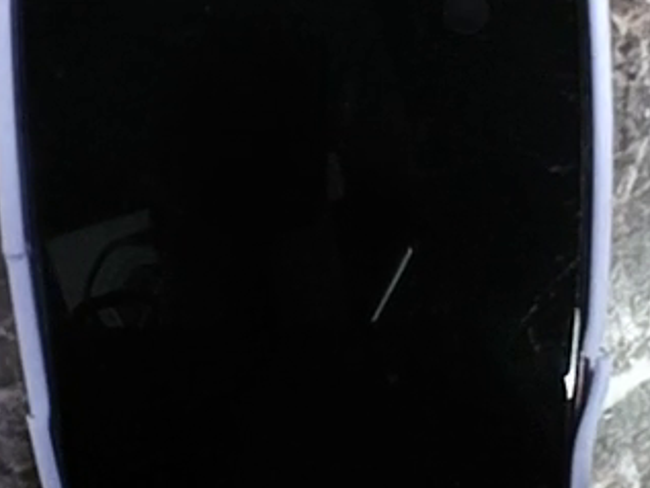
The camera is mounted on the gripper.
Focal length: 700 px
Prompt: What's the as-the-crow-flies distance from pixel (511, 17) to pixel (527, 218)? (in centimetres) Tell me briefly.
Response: Around 2.6 cm, point to point.

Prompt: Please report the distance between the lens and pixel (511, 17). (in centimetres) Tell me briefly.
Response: Roughly 8.3 cm.

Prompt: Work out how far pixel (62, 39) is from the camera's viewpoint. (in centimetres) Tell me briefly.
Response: I'd estimate 7.8 cm.

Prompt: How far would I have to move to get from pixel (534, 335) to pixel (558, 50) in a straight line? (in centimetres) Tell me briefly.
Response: It's about 3.8 cm.

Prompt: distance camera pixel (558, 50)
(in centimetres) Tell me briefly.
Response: 8.4 cm, roughly.

